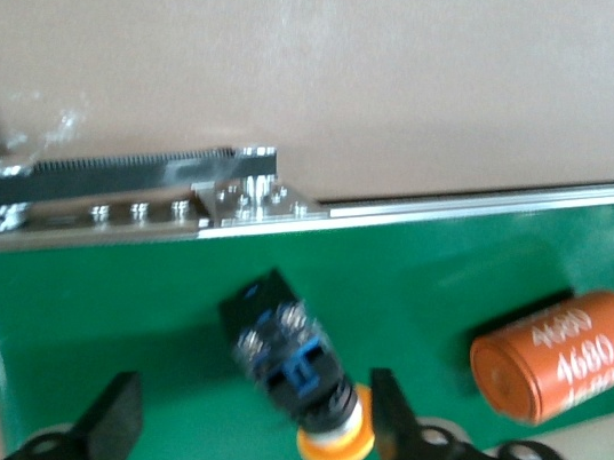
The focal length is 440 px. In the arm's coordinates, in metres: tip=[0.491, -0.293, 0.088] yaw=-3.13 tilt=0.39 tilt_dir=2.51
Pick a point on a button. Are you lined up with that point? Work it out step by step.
Button: pixel (298, 366)
Spot straight below the gripper: (251, 371)
Gap right in the image ≈ 0.017 m
Gap up in the image ≈ 0.002 m
Image right, in the arm's axes = (cos(yaw), sin(yaw)) = (cos(-3.13), sin(-3.13)) = (-1.000, -0.012)
Image up, in the arm's axes = (-sin(yaw), cos(yaw)) = (0.012, -1.000)
Move = gap right × image right + gap up × image up = 0.017 × (-1.000, -0.012) + 0.002 × (0.012, -1.000) = (-0.017, -0.002) m
Goal = tip + move = (0.491, -0.293) + (-0.017, -0.002) = (0.474, -0.295) m
Distance to move = √((-0.017)² + (-0.002)²) = 0.017 m
Lined up (within 0.02 m)? 0.017 < 0.02, so yes
